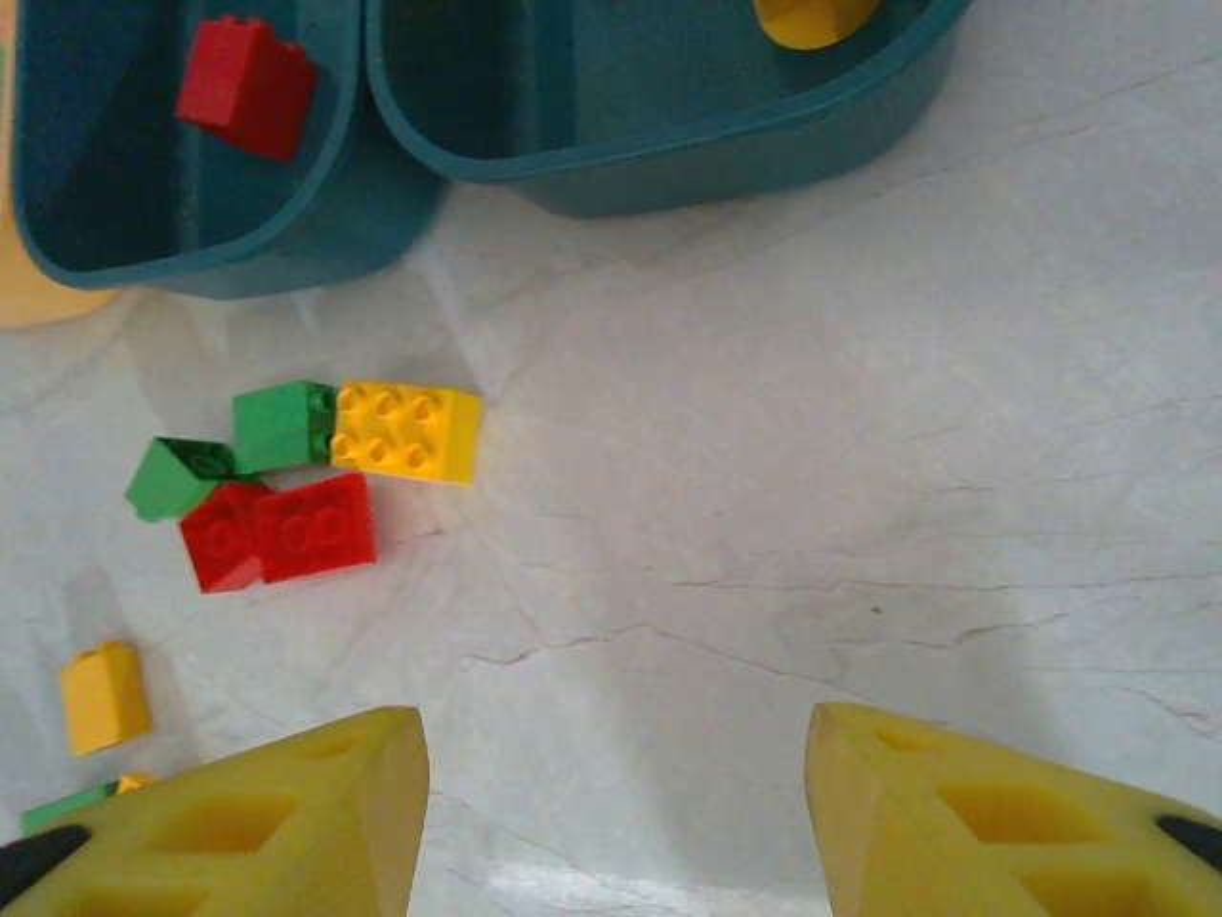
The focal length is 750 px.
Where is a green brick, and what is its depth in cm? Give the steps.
Pixel: (281, 421)
Edges: (282, 384), (289, 466)
Span in the image = sqrt((289 - 282)^2 + (466 - 384)^2) = 82 px
Actual span ≈ 3.1 cm
Depth = focal length * actual span / span in the image = 750 * 3.1 / 82 = 28.4 cm
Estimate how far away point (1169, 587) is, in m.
0.183
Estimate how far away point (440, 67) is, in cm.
22.9
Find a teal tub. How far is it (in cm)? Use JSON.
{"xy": [596, 106], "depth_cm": 25.4}
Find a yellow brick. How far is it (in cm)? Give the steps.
Pixel: (401, 430)
Edges: (337, 424), (475, 440)
Span in the image = sqrt((475 - 337)^2 + (440 - 424)^2) = 139 px
Actual span ≈ 5.1 cm
Depth = focal length * actual span / span in the image = 750 * 5.1 / 139 = 27.5 cm
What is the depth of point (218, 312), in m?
0.322
